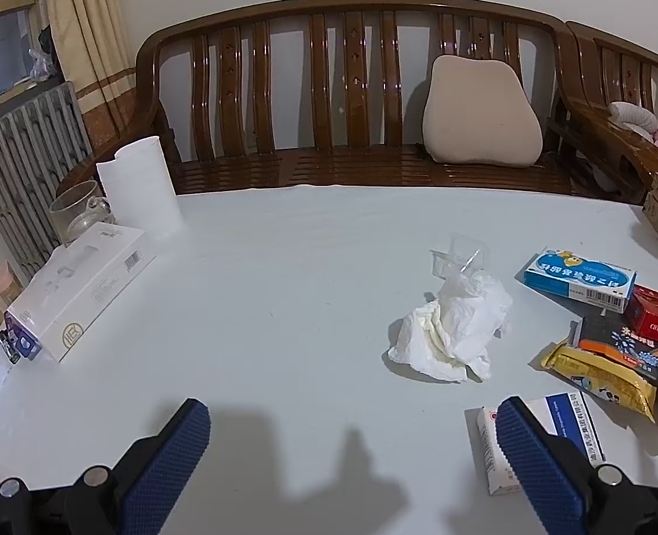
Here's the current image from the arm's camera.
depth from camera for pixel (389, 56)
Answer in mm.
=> 1100 millimeters
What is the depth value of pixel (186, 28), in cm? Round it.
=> 107 centimeters
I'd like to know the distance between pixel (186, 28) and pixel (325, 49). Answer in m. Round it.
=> 0.56 meters
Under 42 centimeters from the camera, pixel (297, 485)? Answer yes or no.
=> yes
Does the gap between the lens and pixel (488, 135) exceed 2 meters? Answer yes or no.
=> no
